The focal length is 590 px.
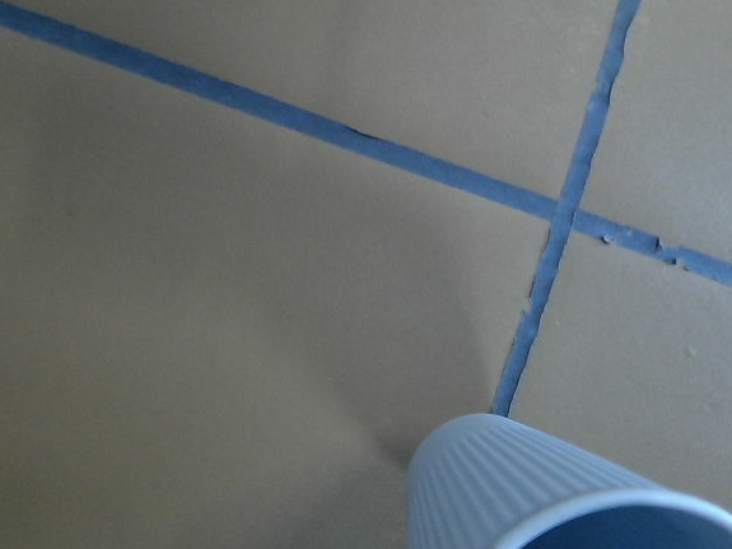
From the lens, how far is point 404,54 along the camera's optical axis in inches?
10.03

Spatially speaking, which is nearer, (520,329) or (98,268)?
(98,268)

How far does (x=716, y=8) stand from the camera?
0.889 ft

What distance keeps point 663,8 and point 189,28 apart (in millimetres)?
210

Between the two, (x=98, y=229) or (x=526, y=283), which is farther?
(x=526, y=283)

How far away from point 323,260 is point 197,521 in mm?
121

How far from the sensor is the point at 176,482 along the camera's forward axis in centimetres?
24.5

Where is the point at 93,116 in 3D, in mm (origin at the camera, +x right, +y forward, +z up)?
(-109, 241, 63)

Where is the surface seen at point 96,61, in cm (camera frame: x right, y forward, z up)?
(-10.8, 24.1, 8.5)

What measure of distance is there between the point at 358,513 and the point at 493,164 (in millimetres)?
163

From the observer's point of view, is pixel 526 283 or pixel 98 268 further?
pixel 526 283

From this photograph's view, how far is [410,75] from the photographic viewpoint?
0.837 ft

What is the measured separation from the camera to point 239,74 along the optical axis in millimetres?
247

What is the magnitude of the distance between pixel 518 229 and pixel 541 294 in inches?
1.21

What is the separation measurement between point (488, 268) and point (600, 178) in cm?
6.6

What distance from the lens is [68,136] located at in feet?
0.787

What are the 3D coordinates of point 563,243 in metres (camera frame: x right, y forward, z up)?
(0.088, 0.264, 0.014)

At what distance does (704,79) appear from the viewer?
27.0 centimetres

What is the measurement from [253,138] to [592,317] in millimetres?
168

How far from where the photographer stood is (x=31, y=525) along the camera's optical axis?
23.9 cm

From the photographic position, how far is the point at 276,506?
0.820 feet
